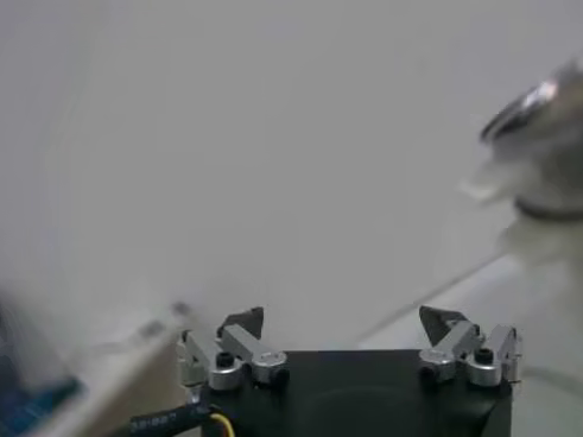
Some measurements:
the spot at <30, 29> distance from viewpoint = 66 centimetres
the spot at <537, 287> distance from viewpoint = 48 centimetres
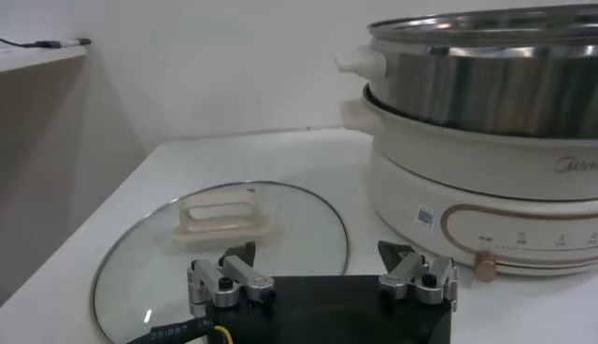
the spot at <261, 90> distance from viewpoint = 65 centimetres
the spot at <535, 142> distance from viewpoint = 22 centimetres
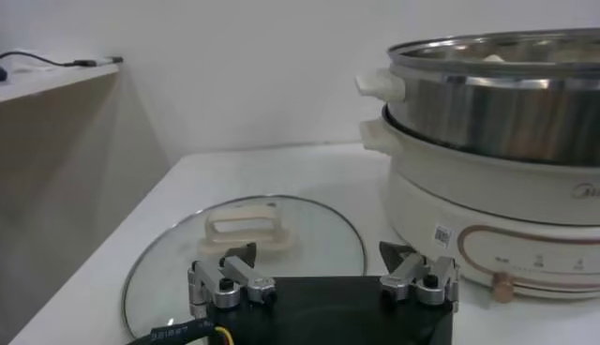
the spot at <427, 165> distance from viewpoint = 30 centimetres
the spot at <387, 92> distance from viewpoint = 31 centimetres
